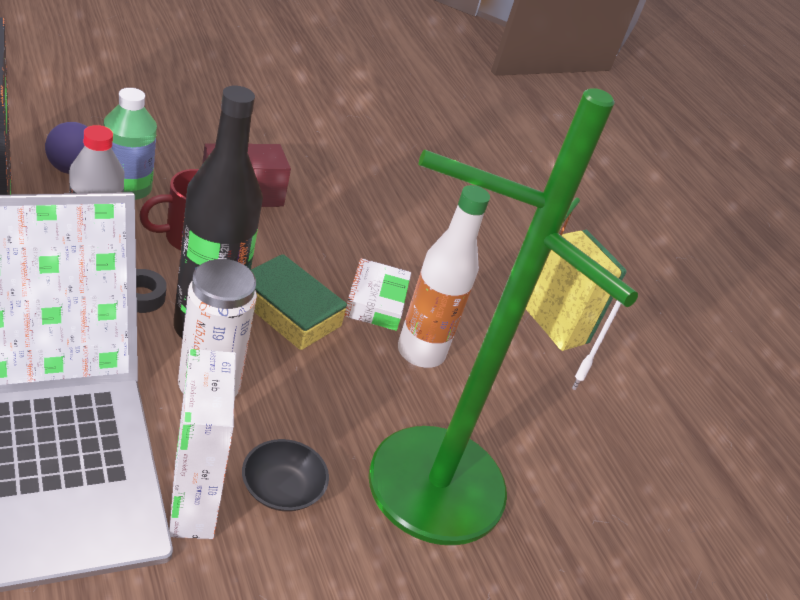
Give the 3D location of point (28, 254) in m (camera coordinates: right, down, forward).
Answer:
(-0.351, -0.043, 0.889)

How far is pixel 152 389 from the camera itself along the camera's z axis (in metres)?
0.985

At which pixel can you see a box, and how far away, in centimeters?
(378, 294), 114.0 centimeters

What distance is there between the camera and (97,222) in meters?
0.905

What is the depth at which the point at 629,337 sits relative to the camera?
4.057 feet

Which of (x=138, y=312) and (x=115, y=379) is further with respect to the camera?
(x=138, y=312)

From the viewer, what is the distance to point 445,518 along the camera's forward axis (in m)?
0.932

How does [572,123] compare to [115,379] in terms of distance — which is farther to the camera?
[115,379]

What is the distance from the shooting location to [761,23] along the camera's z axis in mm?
2254

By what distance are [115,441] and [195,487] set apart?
0.138 m

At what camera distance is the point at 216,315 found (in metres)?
0.897

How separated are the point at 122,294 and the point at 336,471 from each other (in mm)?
279

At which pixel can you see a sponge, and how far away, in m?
(572, 294), 0.877 m

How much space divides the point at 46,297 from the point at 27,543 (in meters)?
0.234

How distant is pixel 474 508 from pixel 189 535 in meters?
0.282

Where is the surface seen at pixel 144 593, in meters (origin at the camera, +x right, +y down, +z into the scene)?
(-0.221, 0.254, 0.815)

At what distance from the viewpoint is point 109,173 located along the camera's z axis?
1.031 m

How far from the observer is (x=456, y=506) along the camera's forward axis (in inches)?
37.24

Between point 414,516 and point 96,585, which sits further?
point 414,516
